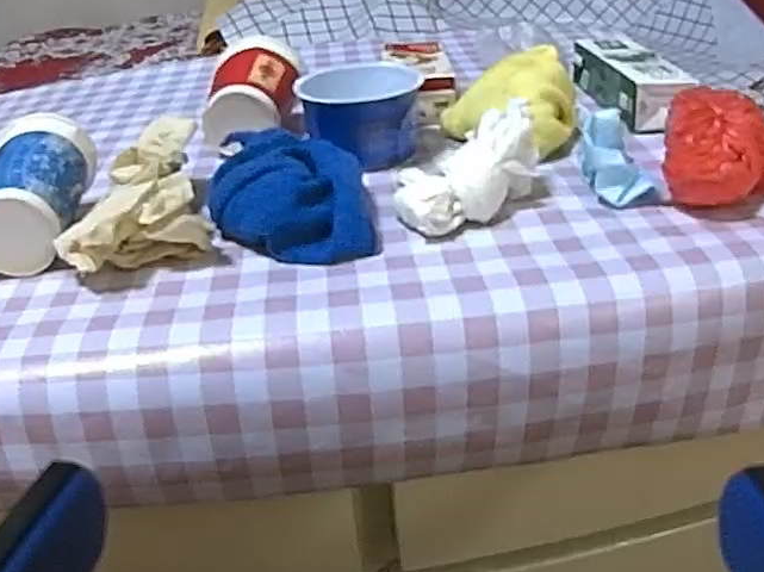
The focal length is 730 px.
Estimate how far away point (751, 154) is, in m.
0.373
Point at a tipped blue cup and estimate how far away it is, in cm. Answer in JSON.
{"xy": [30, 193], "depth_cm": 34.6}
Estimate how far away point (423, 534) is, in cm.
38.9
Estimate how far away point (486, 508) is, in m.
0.387
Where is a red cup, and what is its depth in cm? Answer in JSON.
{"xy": [254, 84], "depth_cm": 46.8}
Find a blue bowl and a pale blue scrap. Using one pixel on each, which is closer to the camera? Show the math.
Blue bowl: pixel (361, 113), depth ≈ 42.6 cm
Pale blue scrap: pixel (614, 161), depth ≈ 38.8 cm
Depths: 38.8 < 42.6
Closer: pale blue scrap
